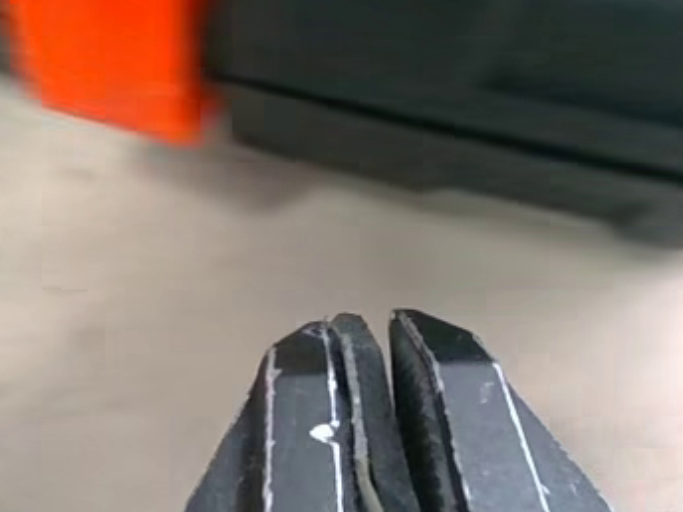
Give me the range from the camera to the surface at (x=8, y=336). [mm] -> 145 mm
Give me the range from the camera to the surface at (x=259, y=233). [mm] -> 153 mm
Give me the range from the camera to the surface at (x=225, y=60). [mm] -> 123 mm
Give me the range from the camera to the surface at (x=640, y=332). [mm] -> 149 mm
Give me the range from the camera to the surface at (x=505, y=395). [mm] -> 73 mm
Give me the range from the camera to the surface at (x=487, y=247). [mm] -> 153 mm
